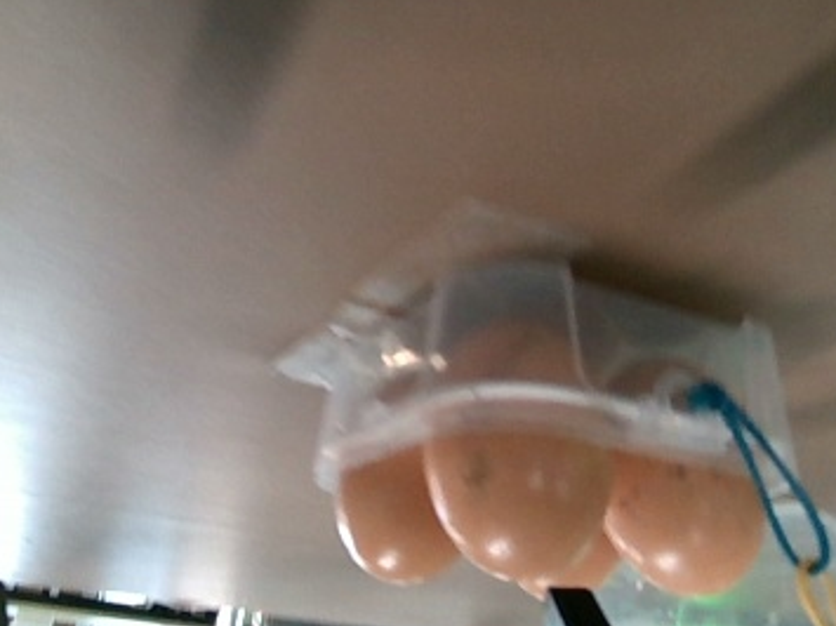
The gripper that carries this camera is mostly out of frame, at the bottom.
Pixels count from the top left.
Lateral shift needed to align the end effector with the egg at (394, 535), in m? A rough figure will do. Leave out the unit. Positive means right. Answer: +0.02
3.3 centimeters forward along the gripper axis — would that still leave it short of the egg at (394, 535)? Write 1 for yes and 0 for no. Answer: 1
